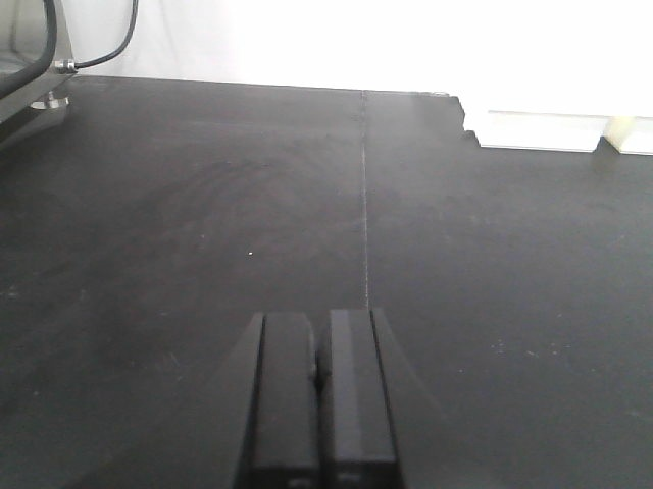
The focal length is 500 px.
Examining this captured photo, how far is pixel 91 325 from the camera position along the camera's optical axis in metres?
0.33

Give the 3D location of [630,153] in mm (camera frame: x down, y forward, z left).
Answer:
(-81, 589, -366)

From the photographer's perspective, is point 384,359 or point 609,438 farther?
point 609,438

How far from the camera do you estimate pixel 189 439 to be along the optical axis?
0.234ft

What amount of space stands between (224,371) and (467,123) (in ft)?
1.98

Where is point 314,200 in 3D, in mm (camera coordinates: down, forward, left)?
(-22, 478, 0)

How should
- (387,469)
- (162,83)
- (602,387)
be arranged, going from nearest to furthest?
(387,469) < (602,387) < (162,83)

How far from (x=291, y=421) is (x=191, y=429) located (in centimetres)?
1.6

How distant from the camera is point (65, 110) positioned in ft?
2.16

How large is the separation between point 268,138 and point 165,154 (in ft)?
0.40

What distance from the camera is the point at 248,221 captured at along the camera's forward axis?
0.44 m

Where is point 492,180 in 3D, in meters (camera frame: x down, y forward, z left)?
(-0.044, 0.524, -0.184)

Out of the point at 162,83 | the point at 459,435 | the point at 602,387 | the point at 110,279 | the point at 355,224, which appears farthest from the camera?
the point at 162,83

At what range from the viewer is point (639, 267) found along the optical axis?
40.5 cm

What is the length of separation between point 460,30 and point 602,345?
536mm

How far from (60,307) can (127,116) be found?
364mm

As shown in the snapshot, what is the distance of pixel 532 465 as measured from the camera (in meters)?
0.26

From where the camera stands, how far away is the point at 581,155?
1.920 feet

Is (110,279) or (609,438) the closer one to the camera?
(609,438)

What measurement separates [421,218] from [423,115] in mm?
269

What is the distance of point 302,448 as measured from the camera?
0.244 feet

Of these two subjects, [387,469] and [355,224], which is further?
[355,224]

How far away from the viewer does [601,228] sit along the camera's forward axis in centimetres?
45.3
